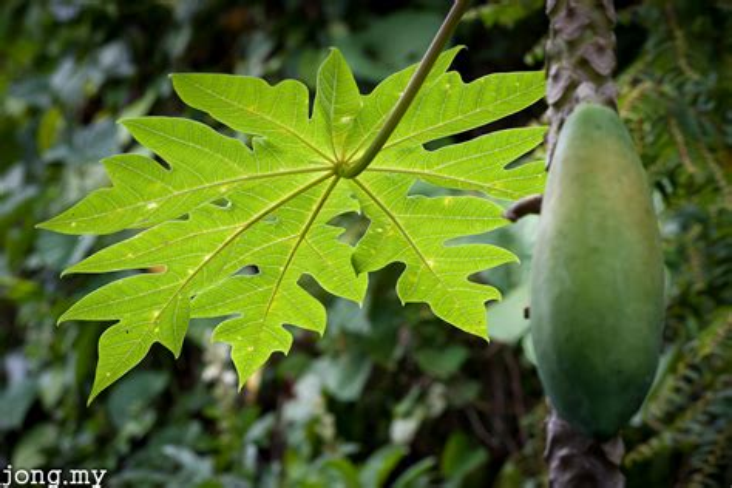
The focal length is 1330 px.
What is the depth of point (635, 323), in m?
0.89
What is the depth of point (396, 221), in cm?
127.3
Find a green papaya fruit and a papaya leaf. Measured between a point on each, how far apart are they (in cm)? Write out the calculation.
Green papaya fruit: pixel (596, 277), depth ≈ 89.9 cm
Papaya leaf: pixel (295, 206), depth ≈ 125.3 cm
Difference in the image plane ≈ 23.0 cm
Depth difference = 125.3 - 89.9 = 35.4 cm
Straight-line distance = √(difference in the image plane² + depth difference²) = √(23.0² + 35.4²) = 42.2 cm
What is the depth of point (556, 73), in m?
1.09
